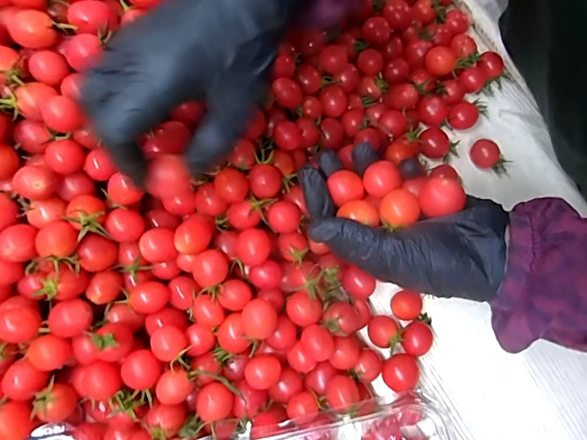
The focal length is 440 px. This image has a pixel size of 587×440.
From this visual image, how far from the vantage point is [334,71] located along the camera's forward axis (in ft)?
1.250

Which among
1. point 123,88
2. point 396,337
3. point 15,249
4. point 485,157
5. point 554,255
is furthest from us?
point 485,157

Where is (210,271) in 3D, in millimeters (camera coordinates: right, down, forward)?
(-58, 36, 318)

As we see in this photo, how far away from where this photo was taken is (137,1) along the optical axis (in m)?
0.307

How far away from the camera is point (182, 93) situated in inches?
8.29

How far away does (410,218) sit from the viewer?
264mm

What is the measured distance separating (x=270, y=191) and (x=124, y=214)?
10.4 centimetres

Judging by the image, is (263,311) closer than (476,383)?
Yes

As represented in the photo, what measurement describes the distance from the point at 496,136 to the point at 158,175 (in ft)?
1.080

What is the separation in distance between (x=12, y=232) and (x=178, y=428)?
174 millimetres

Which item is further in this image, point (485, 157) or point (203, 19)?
point (485, 157)

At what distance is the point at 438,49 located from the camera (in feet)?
1.291

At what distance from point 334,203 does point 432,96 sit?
19.3 centimetres

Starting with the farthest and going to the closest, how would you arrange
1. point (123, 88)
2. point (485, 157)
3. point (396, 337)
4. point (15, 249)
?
point (485, 157), point (396, 337), point (15, 249), point (123, 88)

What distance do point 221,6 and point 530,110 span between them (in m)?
0.348

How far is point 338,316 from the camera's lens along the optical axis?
0.327m

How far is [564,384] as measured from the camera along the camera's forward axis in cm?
36.1

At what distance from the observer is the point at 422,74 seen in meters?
0.411

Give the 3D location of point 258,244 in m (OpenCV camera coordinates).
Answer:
(-0.024, 0.017, 0.323)

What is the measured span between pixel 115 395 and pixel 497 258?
0.895 feet

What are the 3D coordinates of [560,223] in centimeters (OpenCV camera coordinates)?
(15.4, 0.2, 24.1)

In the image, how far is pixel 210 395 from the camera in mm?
327

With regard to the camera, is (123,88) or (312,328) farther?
(312,328)
